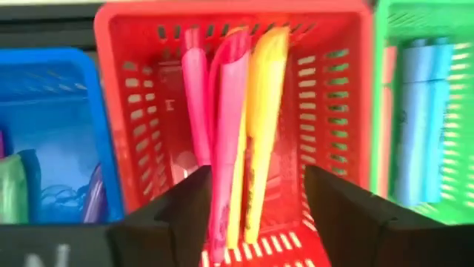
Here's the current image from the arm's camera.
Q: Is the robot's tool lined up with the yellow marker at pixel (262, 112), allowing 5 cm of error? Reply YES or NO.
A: YES.
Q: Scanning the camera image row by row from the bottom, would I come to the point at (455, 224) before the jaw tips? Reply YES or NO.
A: YES.
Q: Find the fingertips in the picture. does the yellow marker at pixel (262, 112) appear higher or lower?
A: In the picture, the yellow marker at pixel (262, 112) appears higher than the fingertips.
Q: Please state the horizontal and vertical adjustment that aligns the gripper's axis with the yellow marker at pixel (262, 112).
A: Move the gripper 1 mm to the right and 26 mm up.
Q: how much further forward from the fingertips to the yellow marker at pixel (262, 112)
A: 16 mm more.
